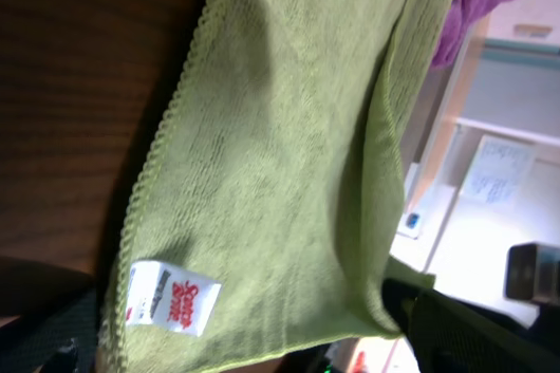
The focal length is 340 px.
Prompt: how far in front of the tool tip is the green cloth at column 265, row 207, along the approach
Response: Approx. 0.076 m

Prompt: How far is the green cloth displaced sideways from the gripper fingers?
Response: 0.008 m right

